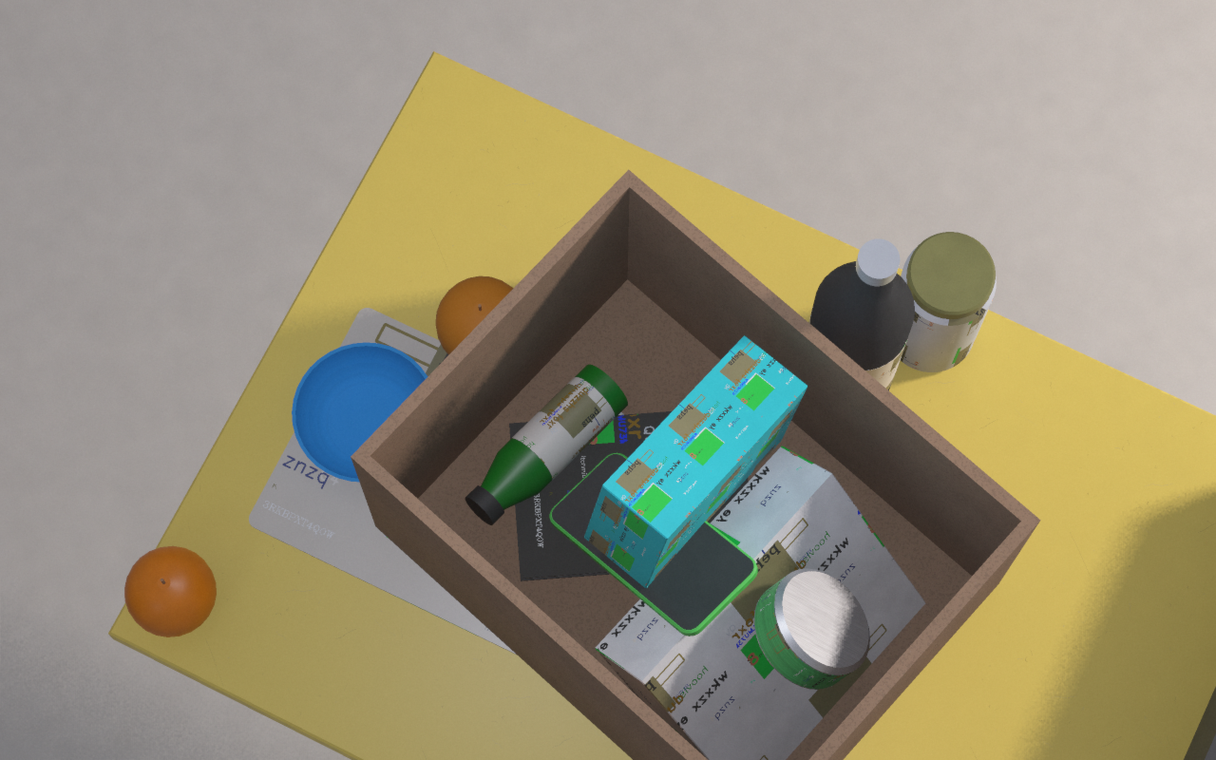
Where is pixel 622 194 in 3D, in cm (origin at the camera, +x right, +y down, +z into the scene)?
(1.1, -13.8, 202.4)

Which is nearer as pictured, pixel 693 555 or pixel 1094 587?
pixel 693 555

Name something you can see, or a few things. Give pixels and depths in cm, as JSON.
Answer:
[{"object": "box", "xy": [693, 461], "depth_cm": 194.2}, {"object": "jar", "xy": [946, 299], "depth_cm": 207.4}]

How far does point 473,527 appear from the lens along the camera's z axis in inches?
85.61

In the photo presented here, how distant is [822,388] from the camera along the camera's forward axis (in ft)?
6.768

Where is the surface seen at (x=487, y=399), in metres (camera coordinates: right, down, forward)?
(-0.095, 0.015, 2.136)

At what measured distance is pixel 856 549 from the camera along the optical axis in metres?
2.052

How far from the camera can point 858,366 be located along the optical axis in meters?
1.986

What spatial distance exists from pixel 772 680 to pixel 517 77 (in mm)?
1109

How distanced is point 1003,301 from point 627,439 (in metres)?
0.877

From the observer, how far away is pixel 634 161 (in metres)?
2.268

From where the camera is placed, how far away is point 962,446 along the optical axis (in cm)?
219.9

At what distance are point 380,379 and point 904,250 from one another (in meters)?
0.886

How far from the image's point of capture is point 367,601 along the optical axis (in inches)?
85.15

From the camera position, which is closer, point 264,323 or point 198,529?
point 198,529

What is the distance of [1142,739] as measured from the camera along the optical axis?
213.2 centimetres

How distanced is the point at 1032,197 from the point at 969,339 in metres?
0.824

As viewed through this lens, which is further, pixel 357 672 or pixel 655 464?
pixel 357 672
